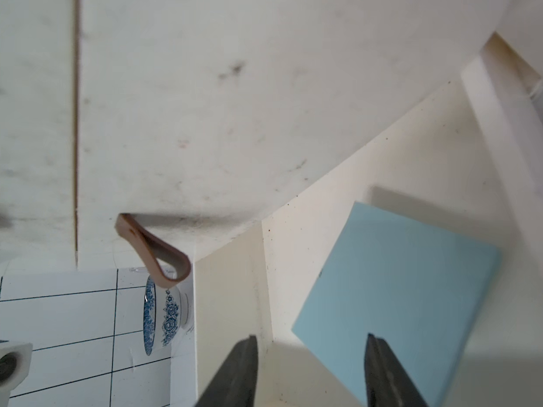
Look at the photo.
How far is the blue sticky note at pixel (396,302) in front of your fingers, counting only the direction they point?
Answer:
about 1.7 in
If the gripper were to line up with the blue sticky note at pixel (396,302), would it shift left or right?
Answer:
right
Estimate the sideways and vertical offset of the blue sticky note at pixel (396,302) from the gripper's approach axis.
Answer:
1.6 in to the right and 0.9 in down
